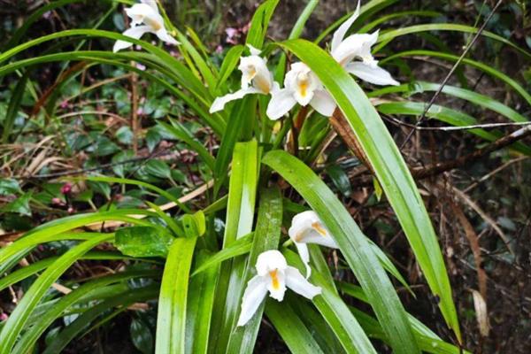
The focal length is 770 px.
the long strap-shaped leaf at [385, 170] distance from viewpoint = 0.690 m
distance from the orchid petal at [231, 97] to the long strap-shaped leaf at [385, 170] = 0.222 m
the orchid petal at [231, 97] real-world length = 0.057 m
